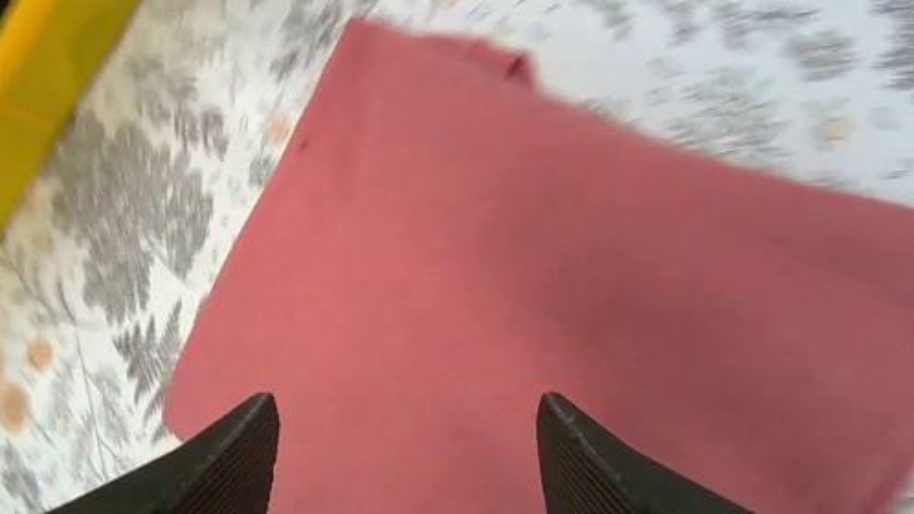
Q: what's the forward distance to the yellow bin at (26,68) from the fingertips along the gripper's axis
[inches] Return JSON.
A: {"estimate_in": 10.7}
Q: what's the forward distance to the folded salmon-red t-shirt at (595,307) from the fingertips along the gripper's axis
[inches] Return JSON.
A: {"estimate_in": 3.4}
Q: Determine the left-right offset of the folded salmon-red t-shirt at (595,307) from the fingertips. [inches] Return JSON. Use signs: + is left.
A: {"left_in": -2.6}
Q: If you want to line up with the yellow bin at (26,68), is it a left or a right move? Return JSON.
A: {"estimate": "left"}
